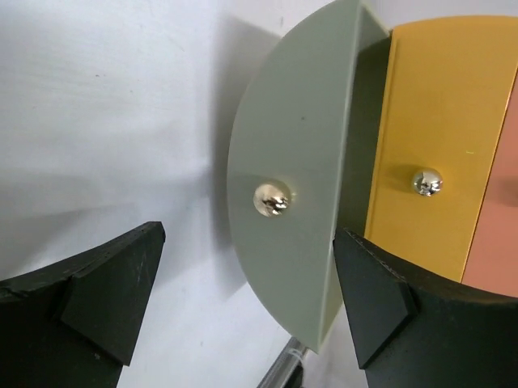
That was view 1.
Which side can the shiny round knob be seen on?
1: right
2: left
1
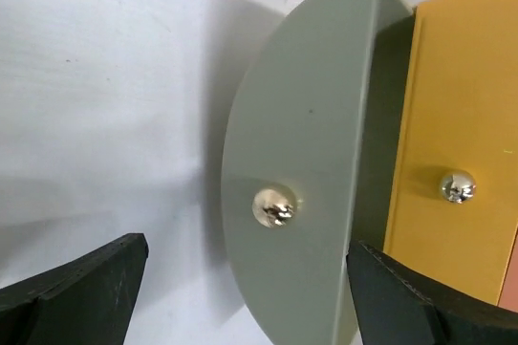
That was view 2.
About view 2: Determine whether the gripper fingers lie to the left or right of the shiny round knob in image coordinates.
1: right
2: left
2
